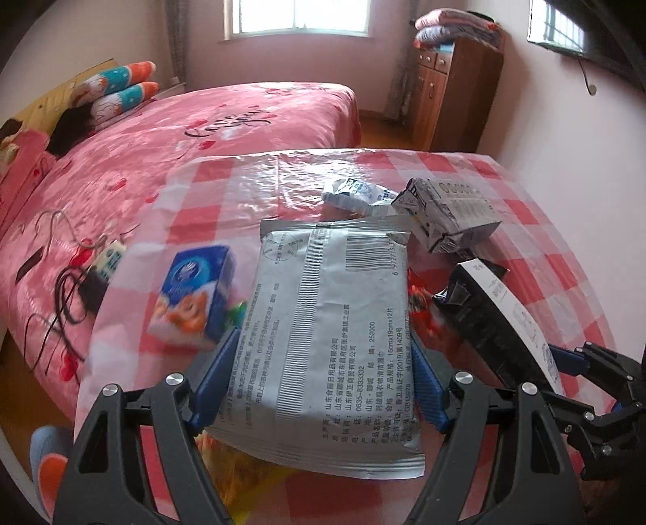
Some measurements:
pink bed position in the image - column 170, row 133
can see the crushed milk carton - yes
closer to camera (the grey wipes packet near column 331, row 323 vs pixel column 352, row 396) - pixel column 352, row 396
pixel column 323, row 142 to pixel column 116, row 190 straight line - 0.583 m
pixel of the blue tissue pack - column 194, row 295
